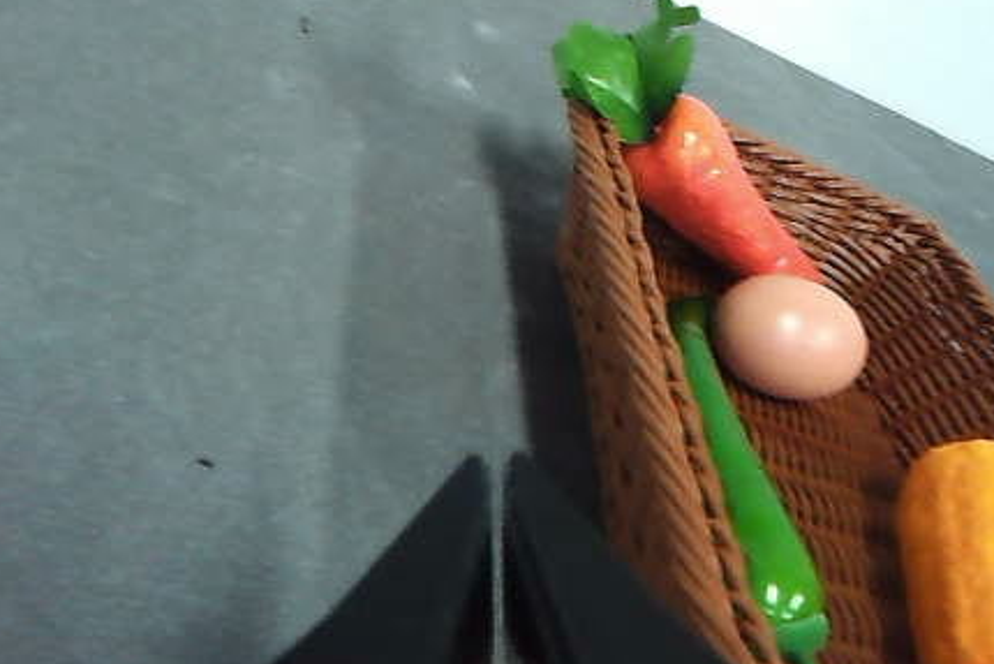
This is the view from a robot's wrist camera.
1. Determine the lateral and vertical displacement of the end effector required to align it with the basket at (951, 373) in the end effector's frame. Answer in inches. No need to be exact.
7 inches right, 5 inches down
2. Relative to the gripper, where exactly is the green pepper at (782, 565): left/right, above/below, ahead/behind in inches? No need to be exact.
3 inches right, 4 inches down, 4 inches forward
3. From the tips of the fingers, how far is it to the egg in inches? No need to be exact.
10 inches
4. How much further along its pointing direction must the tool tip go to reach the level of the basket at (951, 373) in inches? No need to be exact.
10 inches
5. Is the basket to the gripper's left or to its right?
right
